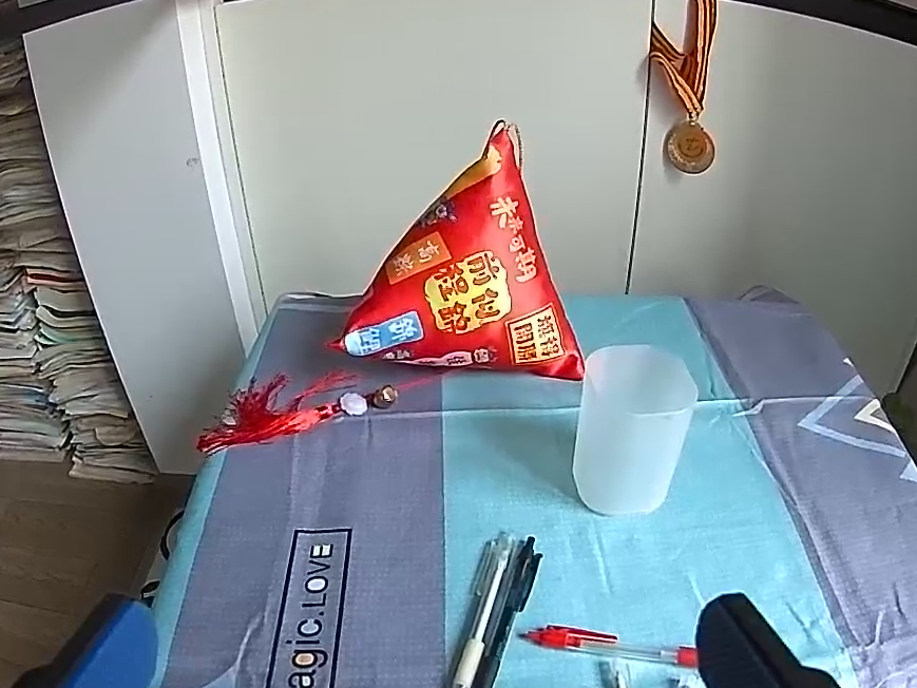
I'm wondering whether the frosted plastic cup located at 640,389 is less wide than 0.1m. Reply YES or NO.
YES.
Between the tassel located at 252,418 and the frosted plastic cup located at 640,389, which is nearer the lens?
Looks like the frosted plastic cup.
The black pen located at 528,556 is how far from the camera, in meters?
The black pen located at 528,556 sits about 0.401m away.
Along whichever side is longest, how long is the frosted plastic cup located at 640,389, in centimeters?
Roughly 11.5cm at its longest.
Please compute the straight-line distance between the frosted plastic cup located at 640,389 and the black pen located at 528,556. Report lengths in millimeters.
Straight line: 136mm.
